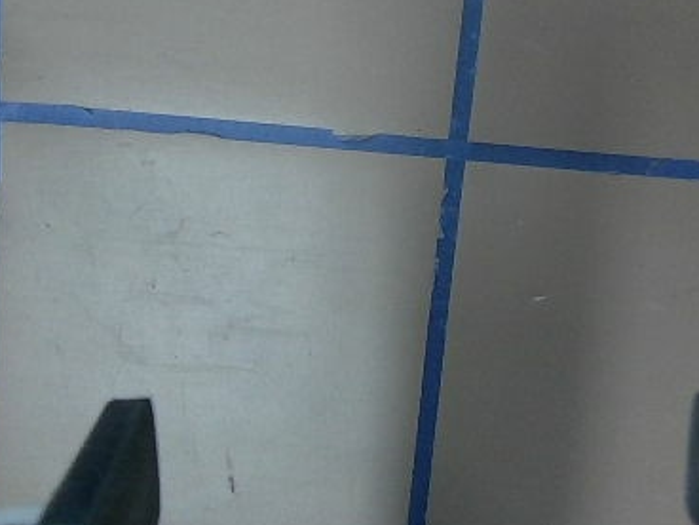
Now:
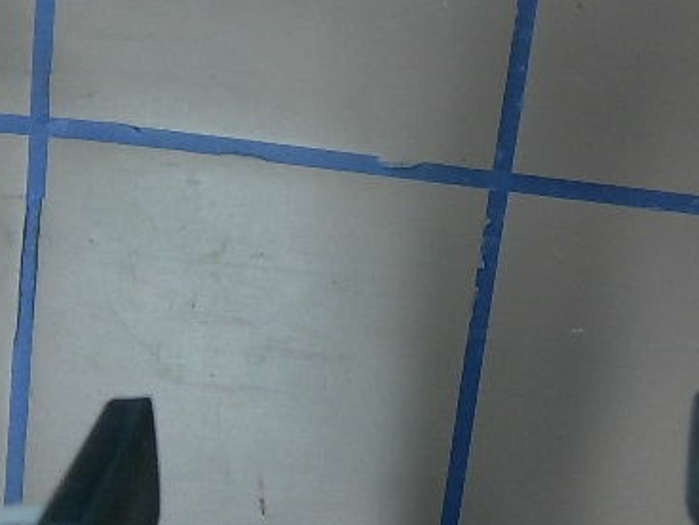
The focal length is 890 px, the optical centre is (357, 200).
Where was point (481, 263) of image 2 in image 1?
[440, 233]
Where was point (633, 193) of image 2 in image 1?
[591, 157]
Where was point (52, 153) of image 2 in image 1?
[4, 137]
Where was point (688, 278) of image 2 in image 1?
[649, 242]
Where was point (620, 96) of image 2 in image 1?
[574, 59]
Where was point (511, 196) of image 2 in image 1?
[468, 165]
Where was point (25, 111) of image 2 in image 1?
out of view
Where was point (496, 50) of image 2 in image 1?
[447, 17]
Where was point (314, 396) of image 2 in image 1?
[278, 373]
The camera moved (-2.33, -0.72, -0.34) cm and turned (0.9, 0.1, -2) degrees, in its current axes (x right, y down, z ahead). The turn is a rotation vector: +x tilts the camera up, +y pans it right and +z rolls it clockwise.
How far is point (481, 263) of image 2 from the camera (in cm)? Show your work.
In image 1: (440, 233)
Lens distortion: small
With the camera's turn undone = (440, 233) rotated by (-0.9, -0.1, 2) degrees = (437, 250)
Parallax in x = 437 - 481 = -44 px
Pixels from centre = 437 - 357 = 80 px
Depth = (focal length * move right - pixels from centre * move ahead) / parallax = (890 * (-2.33) - 80 * (-0.34)) / (-44) = (-2073.7 - (-27.2)) / (-44) = -2046.5 / (-44) = 46.5 cm
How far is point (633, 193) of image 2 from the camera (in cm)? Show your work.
In image 1: (591, 157)
Lens distortion: small
With the camera's turn undone = (591, 157) rotated by (-0.9, -0.1, 2) degrees = (590, 179)
Parallax in x = 590 - 633 = -43 px
Pixels from centre = 590 - 357 = 233 px
Depth = (focal length * move right - pixels from centre * move ahead) / parallax = (890 * (-2.33) - 233 * (-0.34)) / (-43) = (-2073.7 - (-79.22)) / (-43) = -1994.48 / (-43) = 46.4 cm
